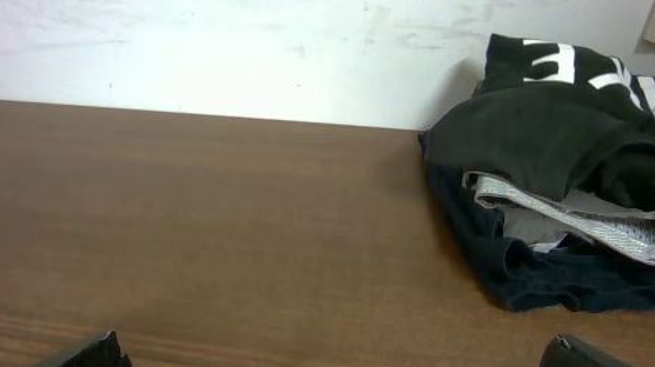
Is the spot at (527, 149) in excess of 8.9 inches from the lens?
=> Yes.
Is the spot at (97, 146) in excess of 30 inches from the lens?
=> No.
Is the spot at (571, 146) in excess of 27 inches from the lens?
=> No.
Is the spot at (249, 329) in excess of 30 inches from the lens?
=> No.
